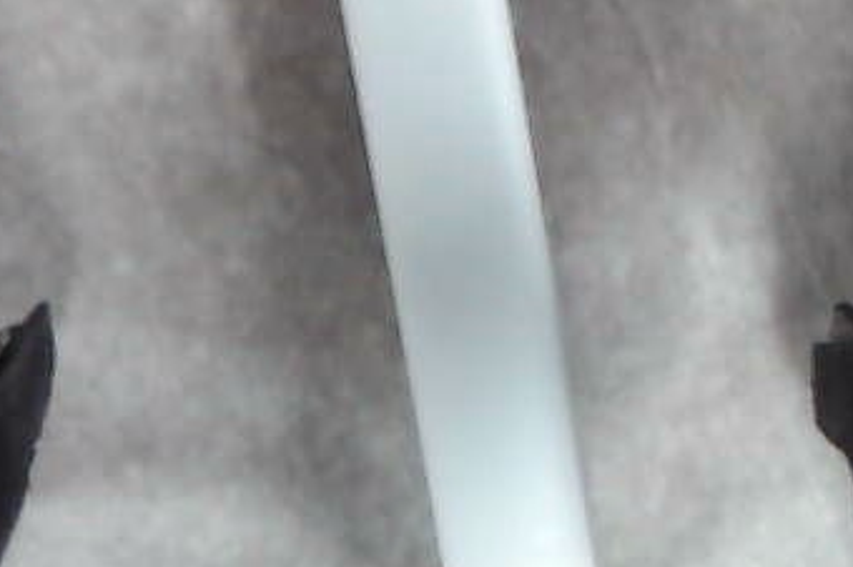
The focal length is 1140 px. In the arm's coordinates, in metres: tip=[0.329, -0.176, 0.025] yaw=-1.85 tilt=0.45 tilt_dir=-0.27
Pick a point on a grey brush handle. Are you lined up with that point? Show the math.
Grey brush handle: at (437, 169)
Spot straight below the gripper: (442, 347)
Gap right in the picture: about -0.001 m
Gap up in the picture: about 0.021 m
Picture right, in the arm's axes = (cos(yaw), sin(yaw)) = (cos(-1.85), sin(-1.85)) = (-0.276, -0.961)
Picture up, in the arm's axes = (-sin(yaw), cos(yaw)) = (0.961, -0.276)
Move = gap right * picture right + gap up * picture up = -0.001 * (-0.276, -0.961) + 0.021 * (0.961, -0.276) = (0.020, -0.005) m
New position = tip + move = (0.329, -0.176) + (0.020, -0.005) = (0.349, -0.181) m
Length of the move = sqrt(0.020^2 + (-0.005)^2) = 0.021 m
Lined up (within 0.02 m)? 0.021 >= 0.02, so no
